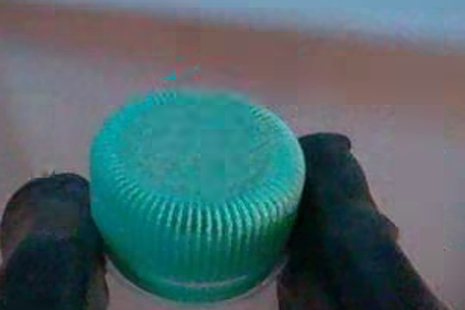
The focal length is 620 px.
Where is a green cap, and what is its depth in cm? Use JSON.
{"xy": [198, 170], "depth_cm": 8.1}
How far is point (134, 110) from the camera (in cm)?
9.2
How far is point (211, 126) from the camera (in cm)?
8.8
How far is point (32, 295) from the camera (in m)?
0.066
